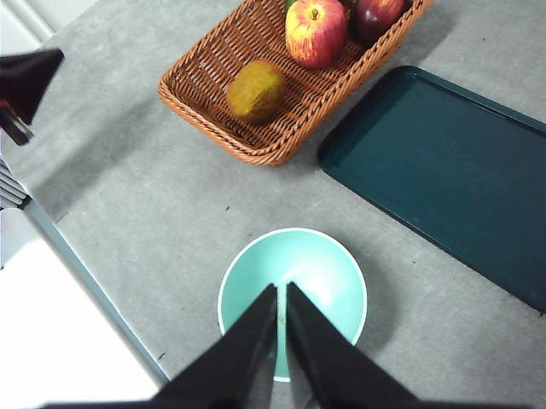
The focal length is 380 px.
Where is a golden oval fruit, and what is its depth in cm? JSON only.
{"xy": [257, 90], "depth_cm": 40.8}
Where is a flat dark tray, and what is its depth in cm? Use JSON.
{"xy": [444, 170], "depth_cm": 37.8}
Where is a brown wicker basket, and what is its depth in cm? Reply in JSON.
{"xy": [214, 102], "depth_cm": 48.2}
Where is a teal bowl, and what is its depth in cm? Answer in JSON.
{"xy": [333, 265], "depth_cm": 34.8}
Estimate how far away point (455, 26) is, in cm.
46.0
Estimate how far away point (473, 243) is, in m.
0.34
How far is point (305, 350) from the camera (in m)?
0.08
